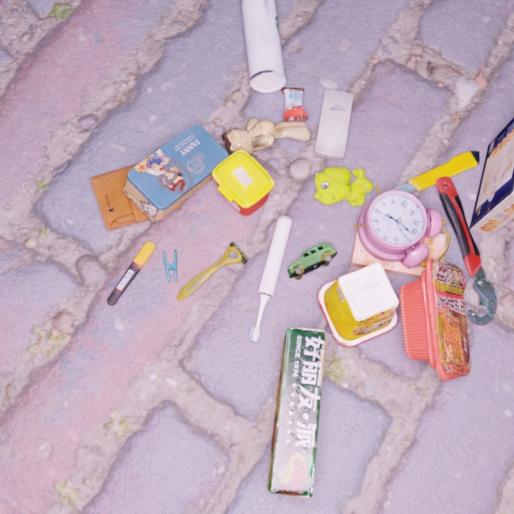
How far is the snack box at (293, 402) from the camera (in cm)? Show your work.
Edge pixels: (303, 328), (289, 495)
True span ~ 25.3 cm
Span in pixels = sqrt((303 - 289)**2 + (495 - 328)**2) = 168 px
Focal length ~ 660 px
Distance from the camera = focal length * true span / span in pixels = 660 * 25.3 / 168 = 99.4 cm
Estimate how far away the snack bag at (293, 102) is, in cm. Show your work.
Edge pixels: (294, 87), (294, 121)
True span ~ 6.2 cm
Span in pixels = 121 - 87 = 34 px
Distance from the camera = focal length * true span / span in pixels = 660 * 6.2 / 34 = 120.4 cm
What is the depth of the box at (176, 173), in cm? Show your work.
Edge pixels: (135, 205), (213, 137)
True span ~ 17.2 cm
Span in pixels = sqrt((213 - 135)**2 + (205 - 137)**2) = 103 px
Distance from the camera = focal length * true span / span in pixels = 660 * 17.2 / 103 = 110.2 cm
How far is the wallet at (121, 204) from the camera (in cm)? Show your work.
Edge pixels: (111, 171), (127, 225)
True span ~ 9.6 cm
Span in pixels = sqrt((127 - 111)**2 + (225 - 171)**2) = 56 px
Distance from the camera = focal length * true span / span in pixels = 660 * 9.6 / 56 = 113.1 cm
